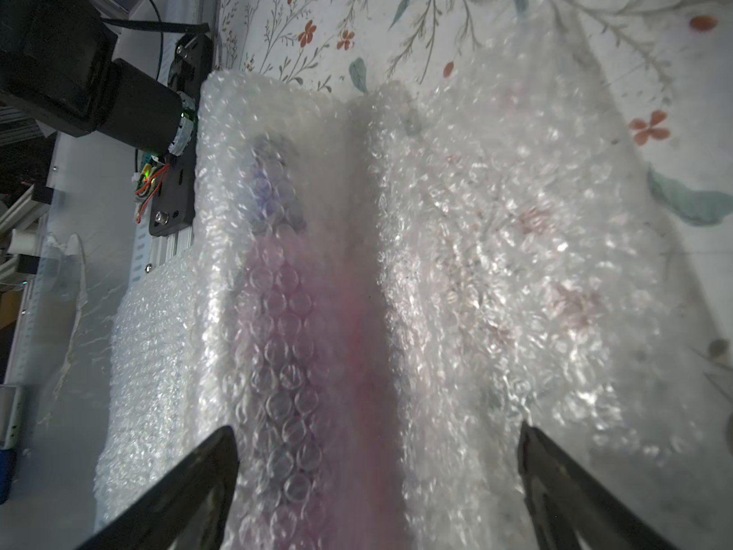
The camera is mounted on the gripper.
Point 134,451 — depth? 28.1 cm.
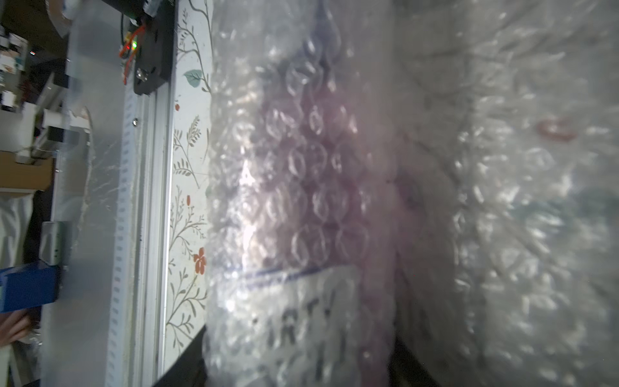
Point 551,202 — depth? 6.7 cm.
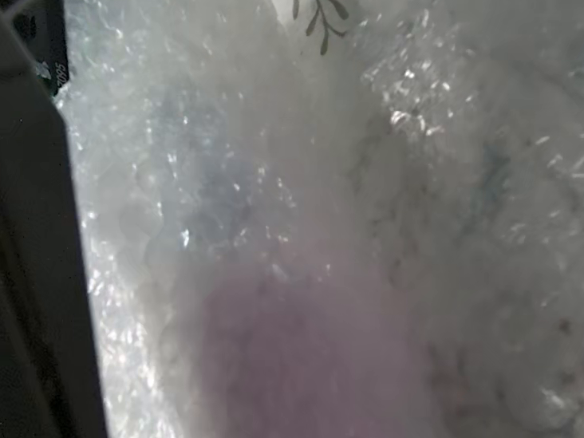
Point 514,180 — depth? 14.1 cm.
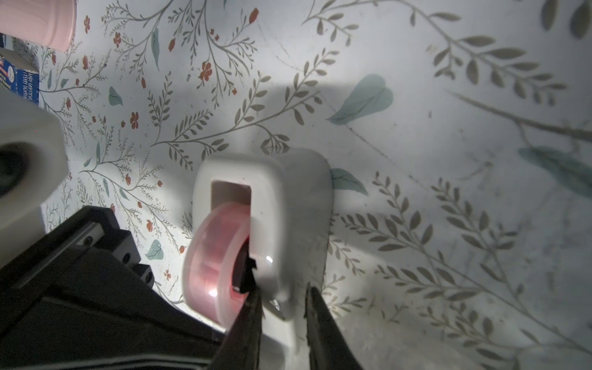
Point 360,164 — depth? 10.9 cm.
